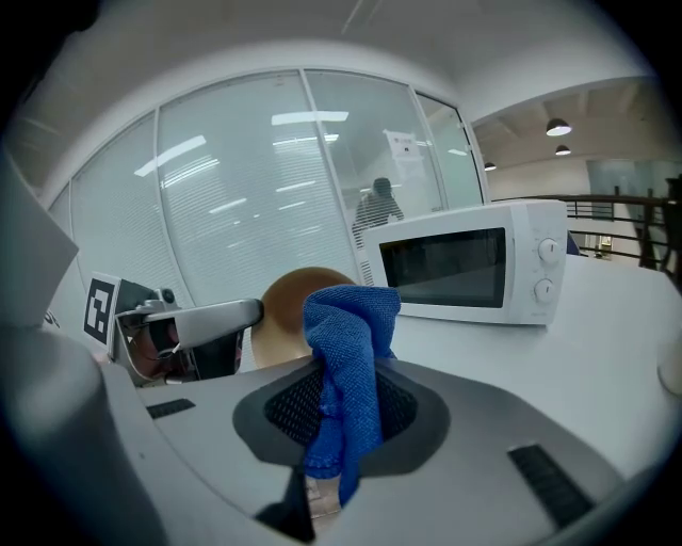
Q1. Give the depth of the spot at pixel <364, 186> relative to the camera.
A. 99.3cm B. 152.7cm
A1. A.

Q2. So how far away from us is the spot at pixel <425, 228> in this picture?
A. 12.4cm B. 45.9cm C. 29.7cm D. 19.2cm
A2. C.

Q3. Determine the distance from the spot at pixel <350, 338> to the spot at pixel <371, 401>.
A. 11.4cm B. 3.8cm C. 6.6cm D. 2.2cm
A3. B.

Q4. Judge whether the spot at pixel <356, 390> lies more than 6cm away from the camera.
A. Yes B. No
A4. A.

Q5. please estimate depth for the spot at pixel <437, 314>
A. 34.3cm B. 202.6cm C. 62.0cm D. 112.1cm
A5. A.

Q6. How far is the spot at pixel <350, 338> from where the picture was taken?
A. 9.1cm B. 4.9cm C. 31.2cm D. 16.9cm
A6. A.

